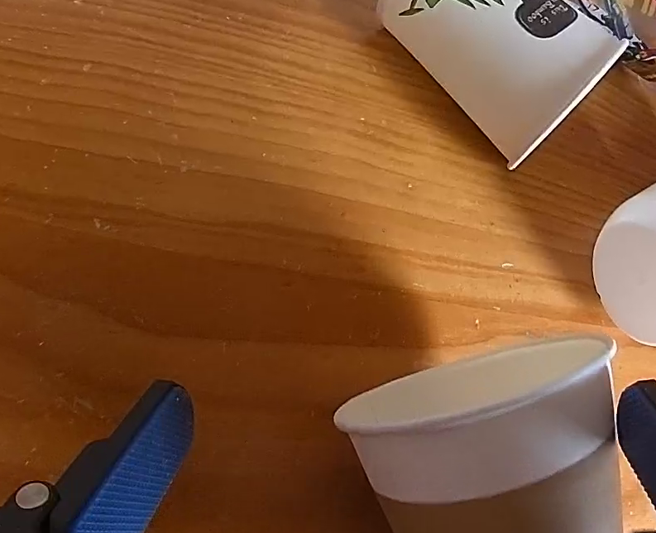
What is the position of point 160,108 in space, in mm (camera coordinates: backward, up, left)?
(-155, 50, 56)

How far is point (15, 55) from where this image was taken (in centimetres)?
14.0

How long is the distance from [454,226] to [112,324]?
0.399 ft

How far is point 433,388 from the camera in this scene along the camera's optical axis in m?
0.112

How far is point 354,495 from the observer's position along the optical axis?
0.451 feet

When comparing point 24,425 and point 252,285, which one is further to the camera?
point 252,285

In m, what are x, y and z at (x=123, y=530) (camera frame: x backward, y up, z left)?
(-0.081, -0.049, 0.040)

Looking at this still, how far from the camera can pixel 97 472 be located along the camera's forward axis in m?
0.080

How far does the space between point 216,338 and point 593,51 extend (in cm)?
15.2

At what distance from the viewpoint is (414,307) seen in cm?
16.5

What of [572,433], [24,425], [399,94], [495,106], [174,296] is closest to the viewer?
[572,433]

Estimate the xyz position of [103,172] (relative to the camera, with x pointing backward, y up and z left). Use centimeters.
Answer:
(-14.1, 2.7, 6.8)

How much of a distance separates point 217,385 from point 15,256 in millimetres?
68

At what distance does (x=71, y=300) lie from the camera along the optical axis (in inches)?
5.01

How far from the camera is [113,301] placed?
132mm

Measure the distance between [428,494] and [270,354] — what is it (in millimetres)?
63

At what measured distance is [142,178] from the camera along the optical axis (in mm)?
146

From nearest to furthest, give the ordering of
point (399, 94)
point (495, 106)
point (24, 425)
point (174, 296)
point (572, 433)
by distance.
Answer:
point (572, 433) < point (24, 425) < point (174, 296) < point (495, 106) < point (399, 94)

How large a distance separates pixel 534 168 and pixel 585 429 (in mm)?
148

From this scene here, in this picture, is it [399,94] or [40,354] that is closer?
[40,354]

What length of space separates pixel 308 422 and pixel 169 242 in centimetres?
6.5

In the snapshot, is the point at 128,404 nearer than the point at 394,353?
Yes

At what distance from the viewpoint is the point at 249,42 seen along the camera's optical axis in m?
0.176
